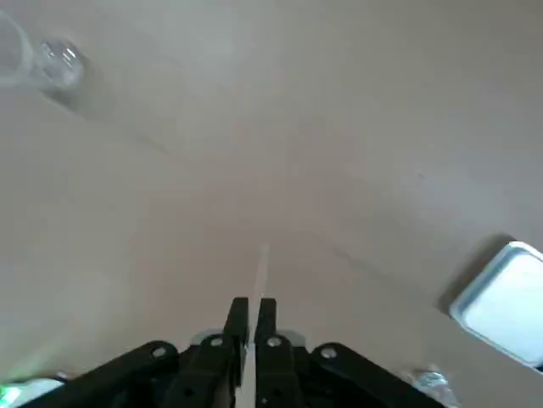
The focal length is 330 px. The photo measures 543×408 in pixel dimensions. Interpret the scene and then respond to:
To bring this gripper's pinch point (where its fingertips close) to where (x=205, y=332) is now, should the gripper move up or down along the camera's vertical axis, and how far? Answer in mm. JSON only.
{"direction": "down", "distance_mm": 160}

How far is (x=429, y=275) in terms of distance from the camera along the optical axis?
503 millimetres

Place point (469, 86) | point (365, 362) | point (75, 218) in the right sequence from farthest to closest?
point (75, 218) > point (469, 86) > point (365, 362)

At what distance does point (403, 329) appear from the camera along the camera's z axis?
1.737 feet

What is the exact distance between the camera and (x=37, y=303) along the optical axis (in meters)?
0.569

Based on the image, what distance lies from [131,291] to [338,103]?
44.4 centimetres

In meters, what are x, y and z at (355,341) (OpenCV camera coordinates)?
(0.136, 0.219, 0.541)

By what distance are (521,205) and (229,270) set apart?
17.37 inches

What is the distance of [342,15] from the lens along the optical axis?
0.423 meters

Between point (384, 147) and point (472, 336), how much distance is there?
1.112 ft

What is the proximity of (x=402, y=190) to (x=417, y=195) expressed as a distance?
22mm

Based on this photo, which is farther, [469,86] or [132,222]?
[132,222]

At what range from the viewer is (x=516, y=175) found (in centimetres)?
45.7

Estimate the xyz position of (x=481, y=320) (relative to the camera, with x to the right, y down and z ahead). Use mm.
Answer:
(305, 163, 478)

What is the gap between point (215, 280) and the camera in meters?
0.532

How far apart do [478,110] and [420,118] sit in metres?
0.077

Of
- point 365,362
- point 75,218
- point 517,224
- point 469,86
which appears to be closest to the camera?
point 365,362

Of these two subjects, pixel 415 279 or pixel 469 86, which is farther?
pixel 415 279

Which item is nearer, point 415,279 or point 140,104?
point 140,104

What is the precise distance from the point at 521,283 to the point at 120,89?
632mm

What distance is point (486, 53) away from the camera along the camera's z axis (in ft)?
1.384

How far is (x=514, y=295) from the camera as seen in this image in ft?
1.525

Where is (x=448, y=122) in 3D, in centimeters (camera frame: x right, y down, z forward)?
(24.0, -11.7, 44.7)

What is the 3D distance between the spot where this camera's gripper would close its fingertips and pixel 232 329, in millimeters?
37

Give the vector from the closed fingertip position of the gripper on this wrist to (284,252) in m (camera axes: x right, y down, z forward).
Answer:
(0.026, 0.016, 0.355)

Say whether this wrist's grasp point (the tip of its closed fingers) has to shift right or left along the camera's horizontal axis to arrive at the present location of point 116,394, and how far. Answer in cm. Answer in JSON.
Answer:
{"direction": "left", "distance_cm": 3.4}

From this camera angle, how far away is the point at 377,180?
47.3cm
